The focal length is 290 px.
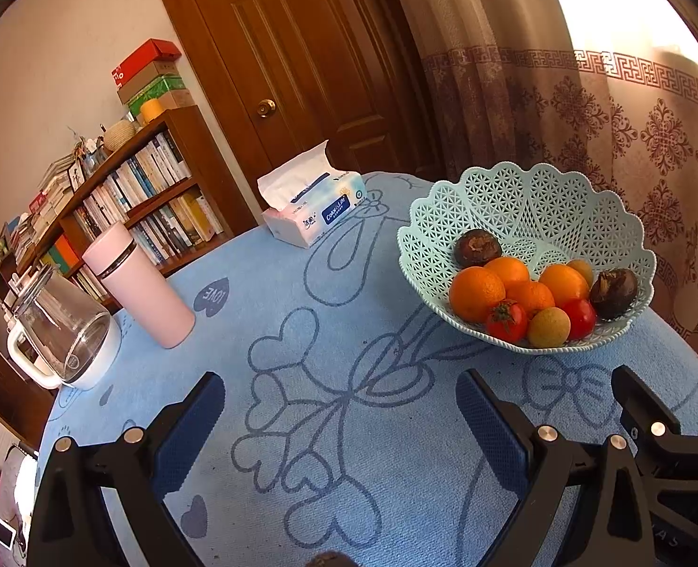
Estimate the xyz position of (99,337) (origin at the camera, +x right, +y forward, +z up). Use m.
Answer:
(-0.383, 0.320, -0.081)

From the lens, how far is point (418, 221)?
0.25m

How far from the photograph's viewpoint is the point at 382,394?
191mm

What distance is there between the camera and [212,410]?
3.67 inches

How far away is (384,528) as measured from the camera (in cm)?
12.1

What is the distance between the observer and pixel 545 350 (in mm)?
124

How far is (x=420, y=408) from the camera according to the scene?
0.17m

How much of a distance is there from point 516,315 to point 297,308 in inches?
7.98

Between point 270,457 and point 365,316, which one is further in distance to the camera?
point 365,316

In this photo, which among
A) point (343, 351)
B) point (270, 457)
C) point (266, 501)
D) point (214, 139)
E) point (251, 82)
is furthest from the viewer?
point (214, 139)

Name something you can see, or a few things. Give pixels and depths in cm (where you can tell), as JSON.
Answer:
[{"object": "glass kettle", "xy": [62, 331]}, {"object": "blue tablecloth", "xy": [295, 281], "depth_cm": 32.2}, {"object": "pink tumbler", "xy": [140, 286], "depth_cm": 26.4}, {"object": "tissue box", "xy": [314, 206], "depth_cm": 36.0}]

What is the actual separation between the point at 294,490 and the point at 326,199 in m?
0.33

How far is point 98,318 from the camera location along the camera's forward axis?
0.33 metres

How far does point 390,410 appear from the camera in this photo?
0.18 meters

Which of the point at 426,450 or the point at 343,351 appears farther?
the point at 343,351

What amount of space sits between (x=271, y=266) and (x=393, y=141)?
914 millimetres

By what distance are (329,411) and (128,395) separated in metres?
0.27

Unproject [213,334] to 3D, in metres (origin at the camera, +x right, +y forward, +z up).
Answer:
(-0.153, 0.300, -0.057)
